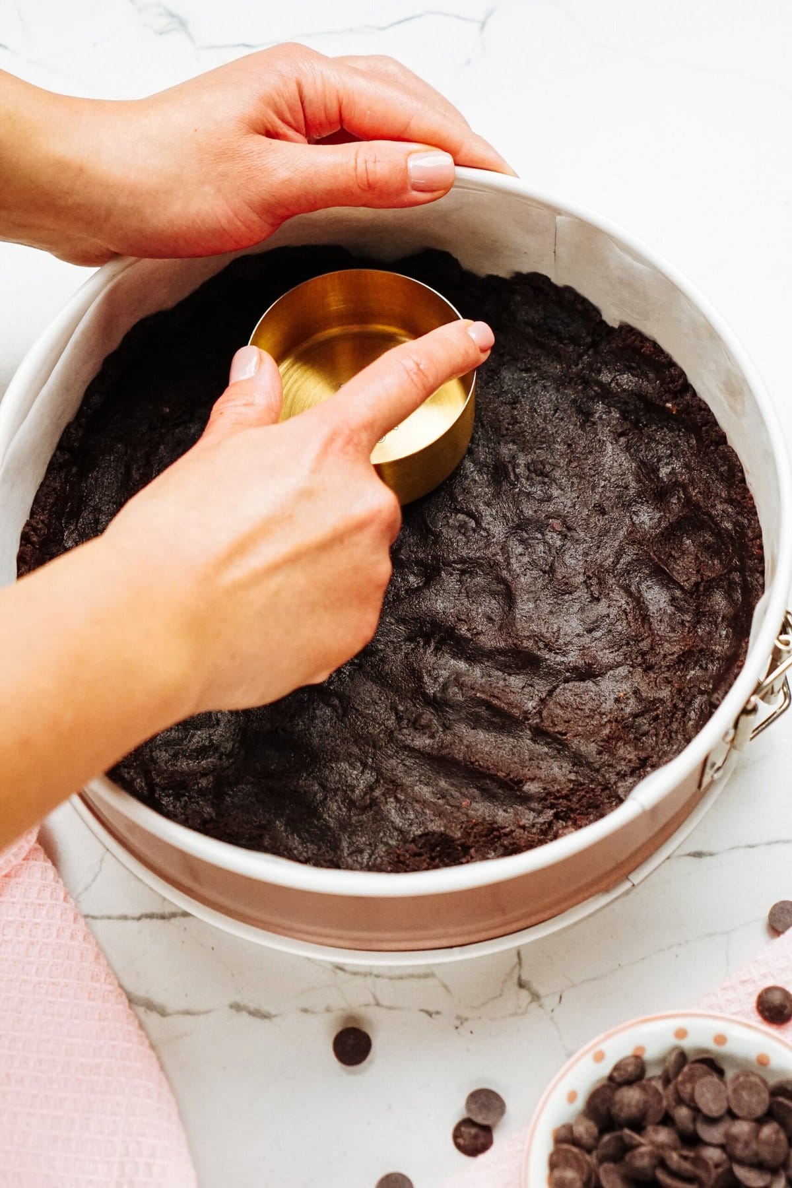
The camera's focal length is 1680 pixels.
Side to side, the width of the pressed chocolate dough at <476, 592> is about 9.1 inches.
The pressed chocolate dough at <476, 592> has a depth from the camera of 20.6 inches.
